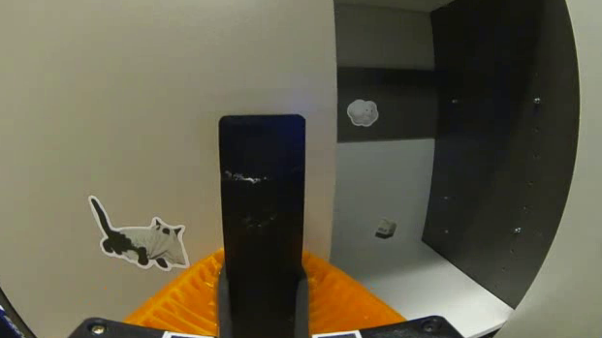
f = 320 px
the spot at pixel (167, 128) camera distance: 0.133m
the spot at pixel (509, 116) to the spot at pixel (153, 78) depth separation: 0.175m
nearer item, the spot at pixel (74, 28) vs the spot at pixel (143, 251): the spot at pixel (74, 28)
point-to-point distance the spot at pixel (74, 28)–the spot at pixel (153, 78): 0.059m
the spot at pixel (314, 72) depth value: 0.135m
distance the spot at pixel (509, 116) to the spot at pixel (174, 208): 0.354m
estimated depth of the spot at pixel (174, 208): 0.144m
